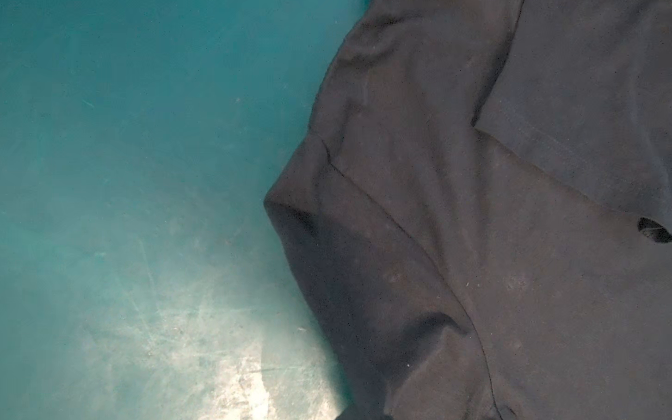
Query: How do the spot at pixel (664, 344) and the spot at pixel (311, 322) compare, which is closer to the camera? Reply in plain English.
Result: It's the spot at pixel (311, 322).
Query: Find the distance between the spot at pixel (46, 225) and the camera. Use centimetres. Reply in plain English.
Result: Looks like 16 centimeters.
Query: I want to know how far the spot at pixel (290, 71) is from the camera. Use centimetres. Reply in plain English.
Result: Roughly 18 centimeters from the viewpoint.
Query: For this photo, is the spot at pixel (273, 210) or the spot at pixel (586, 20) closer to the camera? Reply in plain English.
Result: The nearer one is the spot at pixel (273, 210).
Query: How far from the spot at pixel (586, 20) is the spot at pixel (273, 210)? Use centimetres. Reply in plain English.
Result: Straight line: 23 centimeters.
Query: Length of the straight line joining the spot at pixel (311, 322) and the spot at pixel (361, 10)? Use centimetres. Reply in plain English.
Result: Around 17 centimeters, point to point.
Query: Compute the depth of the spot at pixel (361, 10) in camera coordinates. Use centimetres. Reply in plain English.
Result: Looks like 18 centimeters.
